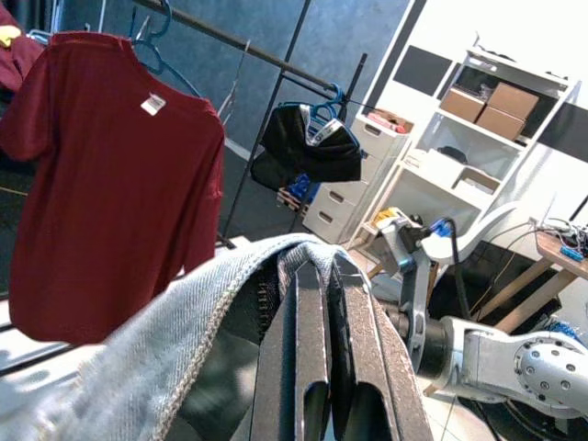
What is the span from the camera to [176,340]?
0.314 ft

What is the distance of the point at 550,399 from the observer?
0.282 meters

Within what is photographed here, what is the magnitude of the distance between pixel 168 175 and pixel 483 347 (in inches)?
21.97

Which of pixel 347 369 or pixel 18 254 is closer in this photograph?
pixel 347 369

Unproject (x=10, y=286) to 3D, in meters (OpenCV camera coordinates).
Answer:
(-0.553, 0.131, 0.716)

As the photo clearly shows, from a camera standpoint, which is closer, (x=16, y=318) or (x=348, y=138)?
(x=16, y=318)

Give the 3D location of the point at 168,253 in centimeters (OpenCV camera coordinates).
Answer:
(-25.3, 6.8, 73.7)

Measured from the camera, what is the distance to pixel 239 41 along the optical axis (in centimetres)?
71.2

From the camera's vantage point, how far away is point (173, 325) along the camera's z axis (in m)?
0.100

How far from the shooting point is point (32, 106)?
0.581m

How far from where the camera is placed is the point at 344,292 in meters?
0.083

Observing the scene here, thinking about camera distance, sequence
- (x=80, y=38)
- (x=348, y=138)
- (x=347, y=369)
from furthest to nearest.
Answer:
(x=348, y=138)
(x=80, y=38)
(x=347, y=369)

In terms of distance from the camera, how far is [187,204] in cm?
70.5

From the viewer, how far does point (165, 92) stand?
619 mm

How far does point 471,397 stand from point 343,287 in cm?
30.9

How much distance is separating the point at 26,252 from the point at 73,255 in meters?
0.089

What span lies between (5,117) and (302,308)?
712 millimetres

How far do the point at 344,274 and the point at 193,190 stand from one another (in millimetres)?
643

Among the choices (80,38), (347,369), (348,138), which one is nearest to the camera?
(347,369)

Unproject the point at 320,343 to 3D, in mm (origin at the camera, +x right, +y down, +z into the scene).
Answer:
(4, 23, 70)

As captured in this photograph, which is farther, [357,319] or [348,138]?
[348,138]

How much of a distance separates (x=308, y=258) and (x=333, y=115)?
106.3cm

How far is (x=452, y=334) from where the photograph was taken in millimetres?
321
